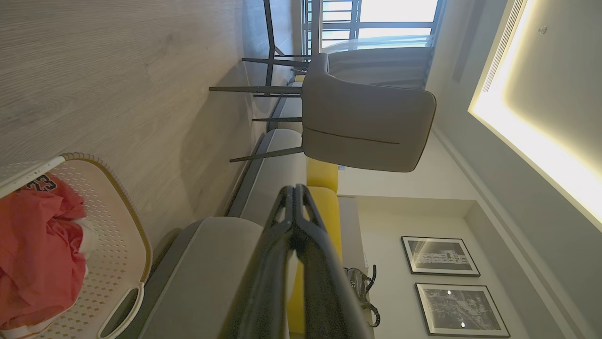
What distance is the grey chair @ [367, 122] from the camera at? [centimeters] 94.9 centimetres.
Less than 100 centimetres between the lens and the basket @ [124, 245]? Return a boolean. True
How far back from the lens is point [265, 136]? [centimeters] 179.4 centimetres.
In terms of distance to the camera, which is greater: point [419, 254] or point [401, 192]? Point [401, 192].
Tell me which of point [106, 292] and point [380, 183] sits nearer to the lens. Point [106, 292].
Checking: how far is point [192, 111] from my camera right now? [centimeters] 87.0 centimetres.
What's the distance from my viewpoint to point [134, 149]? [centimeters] 60.9 centimetres.
